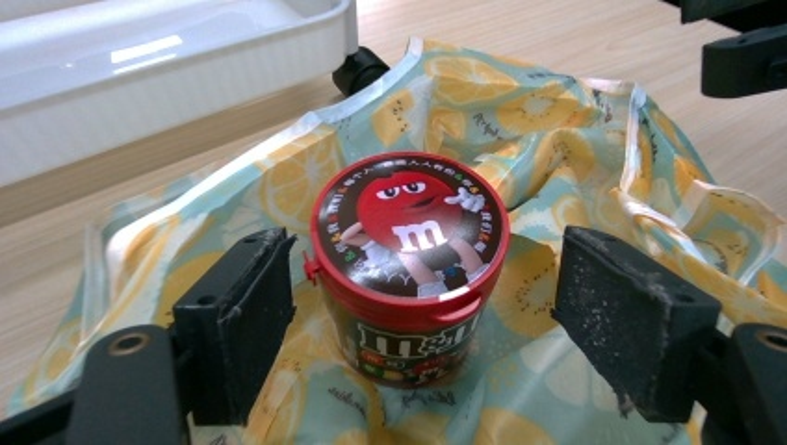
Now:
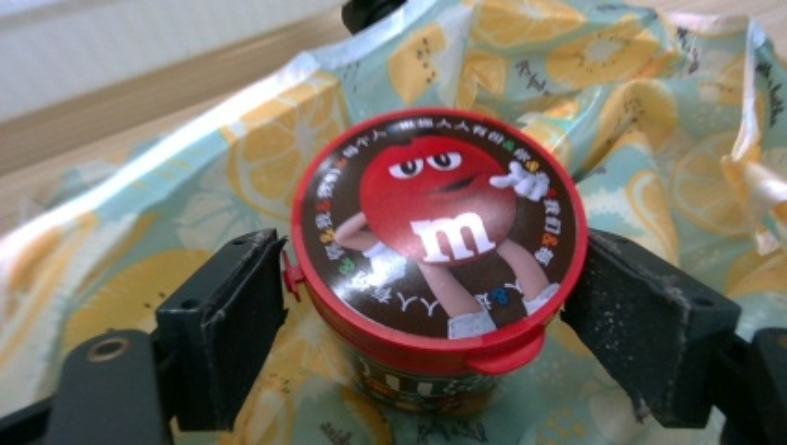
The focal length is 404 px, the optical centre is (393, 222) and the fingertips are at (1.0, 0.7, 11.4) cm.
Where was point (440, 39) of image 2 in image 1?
[410, 100]
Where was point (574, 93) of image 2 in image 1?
[517, 138]
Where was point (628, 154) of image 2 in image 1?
[556, 183]
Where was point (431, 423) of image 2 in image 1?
[412, 394]
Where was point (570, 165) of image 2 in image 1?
[516, 192]
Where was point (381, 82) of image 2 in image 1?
[367, 132]
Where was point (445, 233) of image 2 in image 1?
[415, 233]
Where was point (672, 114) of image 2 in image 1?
[590, 153]
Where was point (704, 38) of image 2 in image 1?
[613, 96]
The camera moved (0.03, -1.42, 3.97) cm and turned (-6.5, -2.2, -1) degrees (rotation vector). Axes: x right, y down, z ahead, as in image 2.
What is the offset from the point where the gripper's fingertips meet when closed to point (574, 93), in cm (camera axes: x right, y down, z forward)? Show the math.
Match in image 1: (517, 138)
Lens distortion: small
With the camera's turn undone = (517, 138) rotated by (6.5, 2.2, 1) degrees = (540, 90)
Disparity in x = 540 - 574 = -34 px
Pixels from centre = 540 - 393 = 147 px
Depth = (focal length × move right - pixels from centre × move ahead) / disparity = (404 × 0.03 - 147 × 3.97) / (-34) = (12.12 - 583.59) / (-34) = -571.47 / (-34) = 16.8 cm
Right of the camera = (x - centre x) × depth / focal length = (574 - 393) × 16.8 / 404 = 7.5 cm
Down from the camera = (y - centre y) × depth / focal length = (93 - 222) × 16.8 / 404 = -5.4 cm
From the fingertips = (right, down, depth) - fingertips = (7.5, -5.4, 16.8) - (1.0, 0.7, 11.4) = (6.5, -6.1, 5.4) cm
Would closing now pinch that exact spot? no
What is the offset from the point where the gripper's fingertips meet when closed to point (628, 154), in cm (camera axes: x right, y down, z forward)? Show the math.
Match in image 1: (556, 183)
Lens distortion: small
With the camera's turn undone = (556, 183) rotated by (6.5, 2.2, 1) degrees = (578, 138)
Disparity in x = 578 - 628 = -50 px
Pixels from centre = 578 - 393 = 185 px
Depth = (focal length × move right - pixels from centre × move ahead) / disparity = (404 × 0.03 - 185 × 3.97) / (-50) = (12.12 - 734.45) / (-50) = -722.33 / (-50) = 14.4 cm
Right of the camera = (x - centre x) × depth / focal length = (628 - 393) × 14.4 / 404 = 8.4 cm
Down from the camera = (y - centre y) × depth / focal length = (154 - 222) × 14.4 / 404 = -2.4 cm
From the fingertips = (right, down, depth) - fingertips = (8.4, -2.4, 14.4) - (1.0, 0.7, 11.4) = (7.4, -3.1, 3.0) cm
Would closing now pinch that exact spot? no
